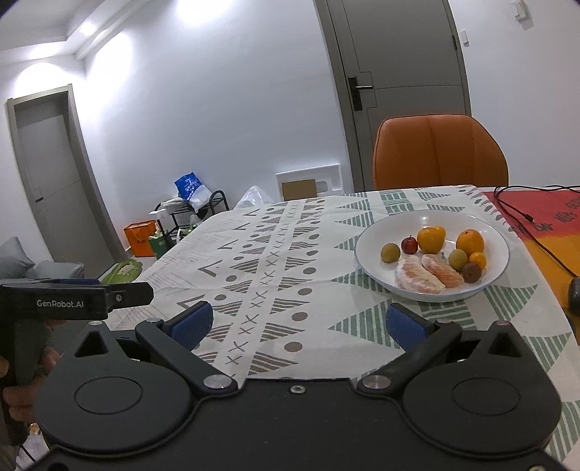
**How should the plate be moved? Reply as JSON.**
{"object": "plate", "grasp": "hold the rim firmly", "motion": "lift slowly and keep level", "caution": "round items may roll off"}

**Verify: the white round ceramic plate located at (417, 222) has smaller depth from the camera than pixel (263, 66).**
Yes

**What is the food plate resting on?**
It rests on a table covered with a white, patterned cloth.

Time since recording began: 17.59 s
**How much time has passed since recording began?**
17.59 s

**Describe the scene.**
A long table with a patterned cover stands in a room with pale walls and grey doors. A white plate of fruit and other food sits on it, with a brown-orange chair behind. Black gripper parts fill the foreground, and a hand is partly visible at the left edge.

